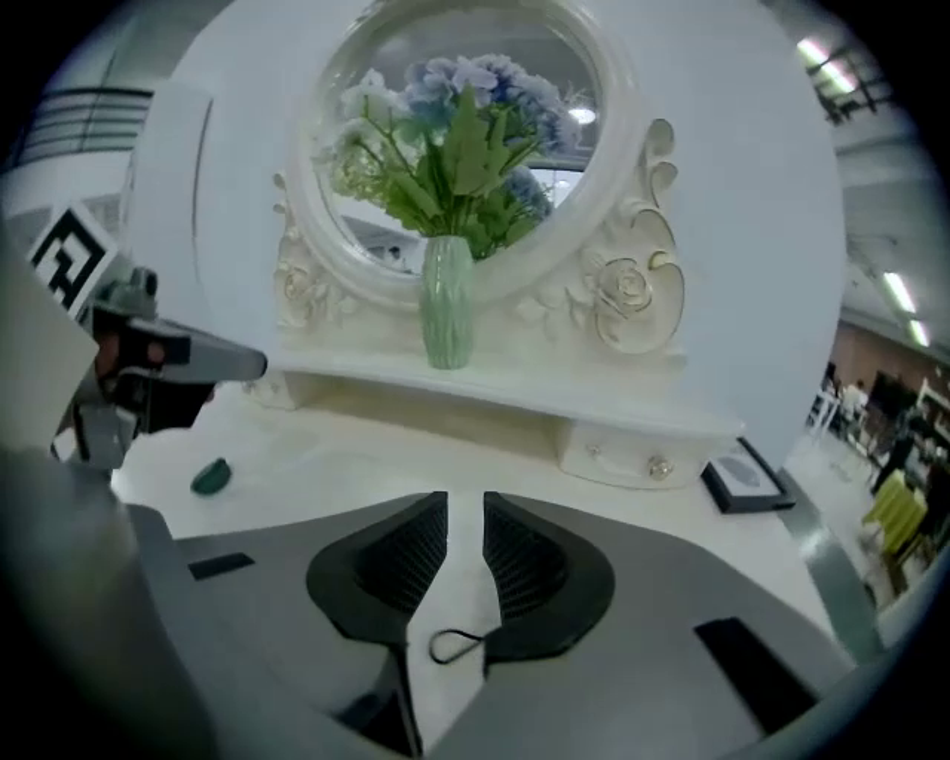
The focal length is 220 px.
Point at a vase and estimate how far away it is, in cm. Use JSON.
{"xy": [447, 319], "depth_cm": 19.7}
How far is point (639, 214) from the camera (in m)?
0.183
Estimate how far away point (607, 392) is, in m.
0.201
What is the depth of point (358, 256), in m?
0.284
